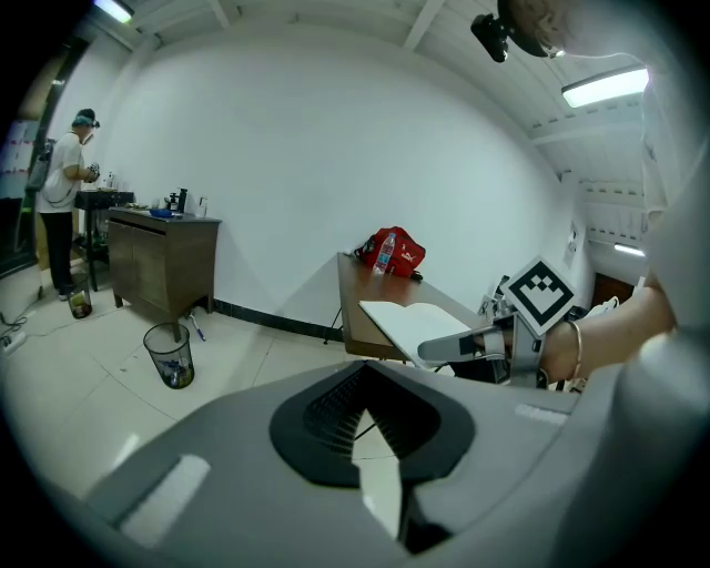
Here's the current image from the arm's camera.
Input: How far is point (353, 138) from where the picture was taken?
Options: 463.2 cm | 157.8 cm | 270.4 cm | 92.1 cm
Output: 92.1 cm
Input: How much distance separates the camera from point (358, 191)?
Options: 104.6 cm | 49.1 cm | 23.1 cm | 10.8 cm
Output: 104.6 cm
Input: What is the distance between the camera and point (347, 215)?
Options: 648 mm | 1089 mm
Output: 1089 mm
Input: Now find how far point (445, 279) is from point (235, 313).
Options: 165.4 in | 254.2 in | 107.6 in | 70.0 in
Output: 70.0 in
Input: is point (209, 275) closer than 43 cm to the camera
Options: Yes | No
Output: No
